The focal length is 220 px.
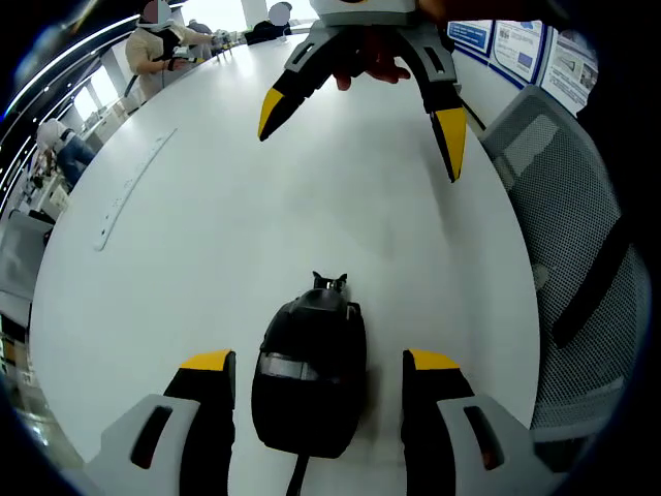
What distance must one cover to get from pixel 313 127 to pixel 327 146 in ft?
0.176

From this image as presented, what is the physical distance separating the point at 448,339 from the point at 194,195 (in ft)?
1.019

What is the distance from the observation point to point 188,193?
0.236 metres

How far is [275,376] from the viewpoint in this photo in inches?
2.72

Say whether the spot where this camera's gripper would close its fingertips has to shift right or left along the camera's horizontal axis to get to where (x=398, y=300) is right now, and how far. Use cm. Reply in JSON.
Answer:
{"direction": "right", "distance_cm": 5.5}

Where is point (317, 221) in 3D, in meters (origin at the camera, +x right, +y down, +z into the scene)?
(-0.007, -0.028, 0.202)

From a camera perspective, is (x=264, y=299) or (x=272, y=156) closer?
(x=264, y=299)

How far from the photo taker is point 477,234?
18.7 cm

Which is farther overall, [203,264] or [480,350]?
[203,264]

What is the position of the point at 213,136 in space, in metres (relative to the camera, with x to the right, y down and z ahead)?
(-0.187, -0.193, 0.296)

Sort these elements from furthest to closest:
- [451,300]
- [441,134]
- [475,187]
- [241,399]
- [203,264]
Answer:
[475,187] → [203,264] → [451,300] → [241,399] → [441,134]

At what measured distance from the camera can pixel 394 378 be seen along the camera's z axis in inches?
5.48

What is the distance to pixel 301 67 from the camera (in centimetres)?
13.4

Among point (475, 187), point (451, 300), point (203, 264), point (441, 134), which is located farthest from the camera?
point (475, 187)

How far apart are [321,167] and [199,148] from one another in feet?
0.712

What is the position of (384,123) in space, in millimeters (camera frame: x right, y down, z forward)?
(88, -191, 276)

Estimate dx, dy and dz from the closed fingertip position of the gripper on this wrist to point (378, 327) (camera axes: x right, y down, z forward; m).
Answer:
(0.037, -0.001, 0.042)

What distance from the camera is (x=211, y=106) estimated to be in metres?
0.369

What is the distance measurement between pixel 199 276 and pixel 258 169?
14.0 cm

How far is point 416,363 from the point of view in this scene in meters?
0.088

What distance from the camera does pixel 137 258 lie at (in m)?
0.199

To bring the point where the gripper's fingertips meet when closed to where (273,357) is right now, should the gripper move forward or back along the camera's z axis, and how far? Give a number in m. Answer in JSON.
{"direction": "back", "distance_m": 0.044}

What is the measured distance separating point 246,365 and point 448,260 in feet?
0.638

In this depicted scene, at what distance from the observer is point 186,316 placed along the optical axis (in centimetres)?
16.7

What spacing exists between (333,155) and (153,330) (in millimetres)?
279

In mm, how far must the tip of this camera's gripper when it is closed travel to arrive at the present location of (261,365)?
54
